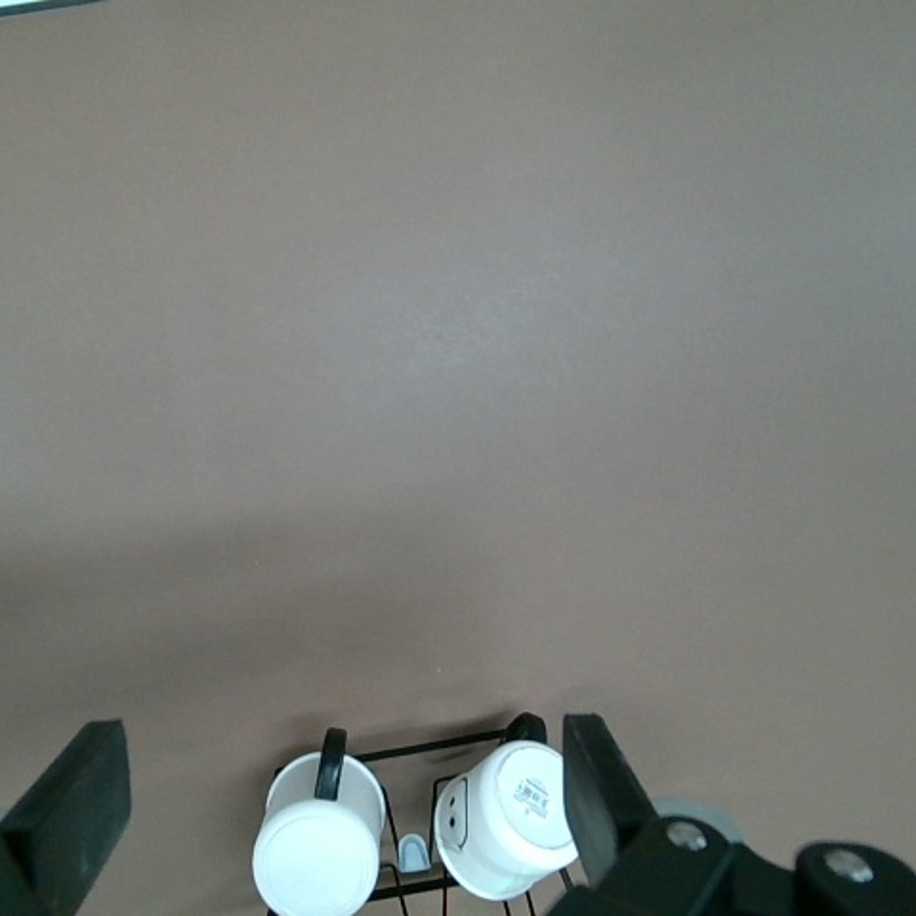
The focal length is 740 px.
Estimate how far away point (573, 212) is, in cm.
61.3
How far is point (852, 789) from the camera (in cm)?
66.3
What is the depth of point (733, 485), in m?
0.636
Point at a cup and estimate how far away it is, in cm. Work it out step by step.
Pixel: (325, 810)
Opposite edges: (266, 816), (381, 831)
Span in the image = sqrt((381 - 266)^2 + (831 - 816)^2) = 116 px
Real span ≈ 8.6 cm
Distance = focal length * real span / span in the image = 740 * 8.6 / 116 = 54.9 cm
